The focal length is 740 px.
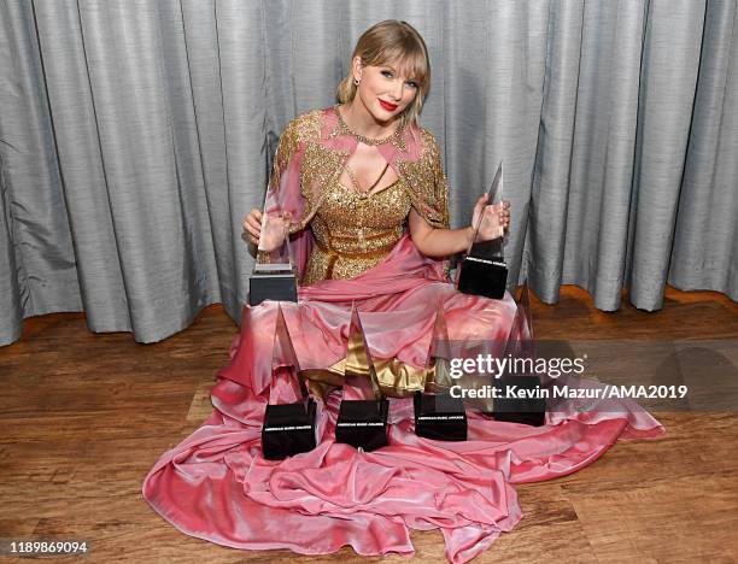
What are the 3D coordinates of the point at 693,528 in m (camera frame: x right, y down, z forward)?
(0.70, 0.53, 1.61)

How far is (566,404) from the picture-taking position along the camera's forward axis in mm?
1957

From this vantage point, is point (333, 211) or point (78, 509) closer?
point (78, 509)

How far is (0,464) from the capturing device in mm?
1857

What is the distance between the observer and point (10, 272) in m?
2.35

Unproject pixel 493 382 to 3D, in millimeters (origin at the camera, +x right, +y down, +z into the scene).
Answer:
(321, 259, 1912)

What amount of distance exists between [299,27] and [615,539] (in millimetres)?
1616

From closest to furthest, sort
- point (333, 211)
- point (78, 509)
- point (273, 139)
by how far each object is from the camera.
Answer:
point (78, 509)
point (333, 211)
point (273, 139)

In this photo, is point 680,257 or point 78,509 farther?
point 680,257

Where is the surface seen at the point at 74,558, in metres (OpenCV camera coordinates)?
(-0.61, 0.58, 1.55)

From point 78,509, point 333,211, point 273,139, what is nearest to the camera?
point 78,509

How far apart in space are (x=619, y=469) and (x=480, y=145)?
1.07m

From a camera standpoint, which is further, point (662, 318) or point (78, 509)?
point (662, 318)

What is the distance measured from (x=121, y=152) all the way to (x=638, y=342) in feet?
5.60

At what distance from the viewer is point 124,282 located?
2363mm

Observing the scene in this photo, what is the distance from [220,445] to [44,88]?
1.28 m

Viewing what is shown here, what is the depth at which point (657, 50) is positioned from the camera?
2238mm

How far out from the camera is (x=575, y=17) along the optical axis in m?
2.23

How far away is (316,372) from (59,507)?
68 cm

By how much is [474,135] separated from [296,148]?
0.65 meters

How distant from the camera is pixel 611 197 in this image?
240cm

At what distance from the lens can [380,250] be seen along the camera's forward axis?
6.85 feet

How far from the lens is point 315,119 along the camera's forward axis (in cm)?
202
